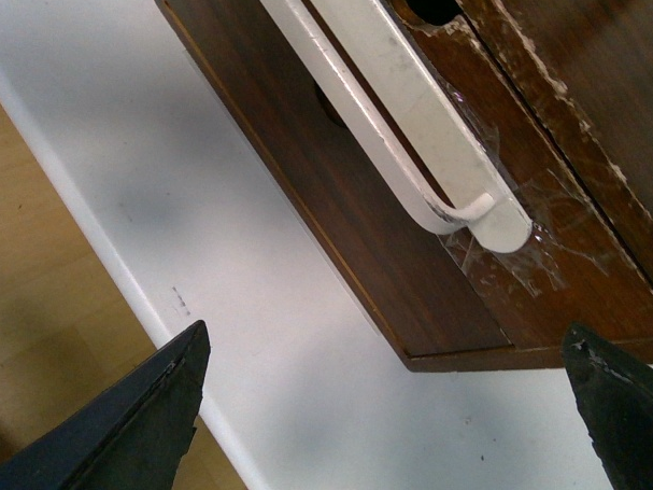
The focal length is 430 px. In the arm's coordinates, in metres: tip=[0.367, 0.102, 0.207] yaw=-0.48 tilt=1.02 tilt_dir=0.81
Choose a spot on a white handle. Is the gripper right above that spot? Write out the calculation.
White handle: pixel (486, 207)
Where the gripper would land: (216, 393)
Offset right in the image ≈ 0.069 m
Offset up in the image ≈ 0.064 m
Image right, in the arm's axes = (cos(yaw), sin(yaw)) = (cos(-0.48), sin(-0.48)) = (0.887, -0.462)
Image up, in the arm's axes = (-sin(yaw), cos(yaw)) = (0.462, 0.887)
Move = offset right × image right + offset up × image up = 0.069 × (0.887, -0.462) + 0.064 × (0.462, 0.887) = (0.091, 0.025) m
New position = tip + move = (0.367, 0.102) + (0.091, 0.025) = (0.458, 0.127) m
Distance to move = √(0.091² + 0.025²) = 0.094 m
Lined up (within 0.02 m)? 0.094 ≥ 0.02, so no
